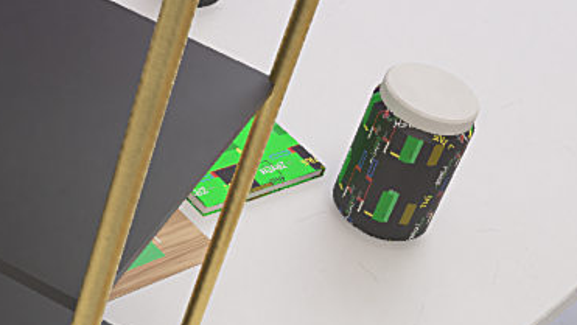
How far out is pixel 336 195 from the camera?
40.16 inches

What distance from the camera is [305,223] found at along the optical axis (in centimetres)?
100.1

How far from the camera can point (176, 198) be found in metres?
0.595

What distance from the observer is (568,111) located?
1268mm

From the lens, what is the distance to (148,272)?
90.0 cm

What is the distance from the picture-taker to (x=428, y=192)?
98.3cm

